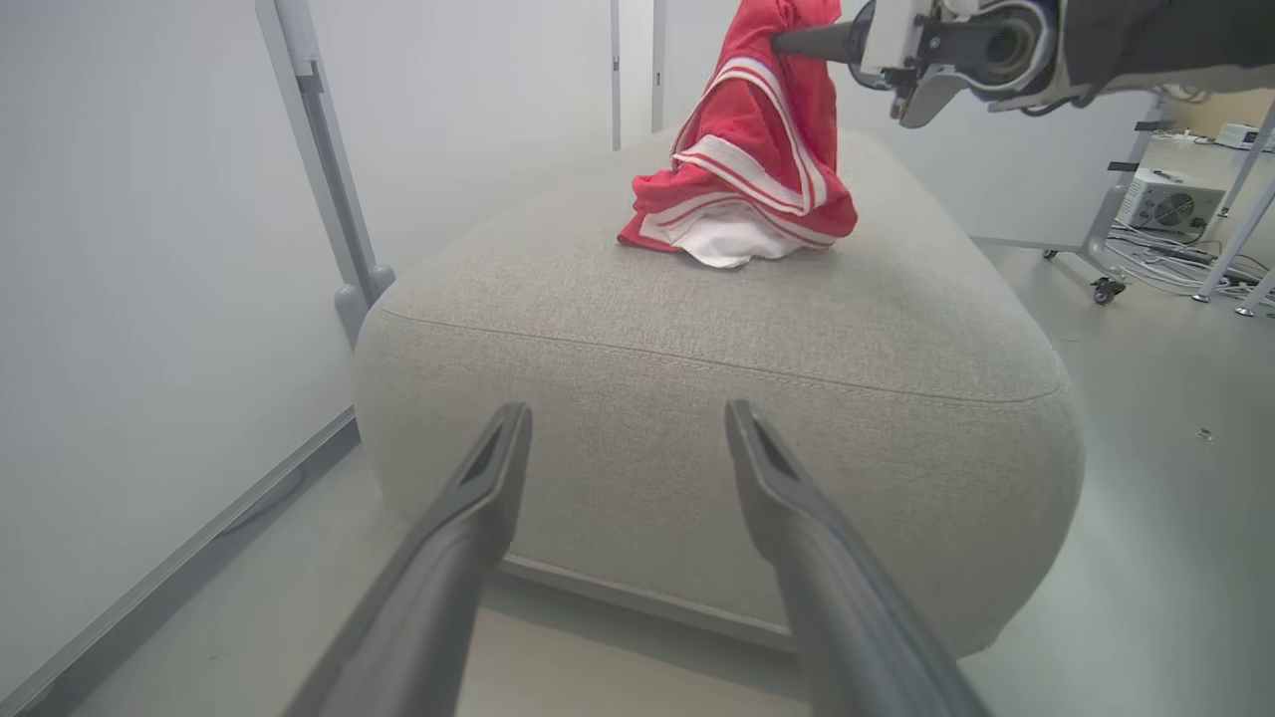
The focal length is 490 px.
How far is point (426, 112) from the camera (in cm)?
75.4
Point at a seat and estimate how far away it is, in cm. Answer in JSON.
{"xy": [697, 329], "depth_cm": 32.6}
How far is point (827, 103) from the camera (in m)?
0.337
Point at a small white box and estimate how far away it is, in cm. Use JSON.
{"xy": [1170, 203], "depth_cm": 130.1}
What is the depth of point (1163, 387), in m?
0.863
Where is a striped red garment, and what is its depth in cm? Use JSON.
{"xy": [747, 169], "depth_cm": 34.5}
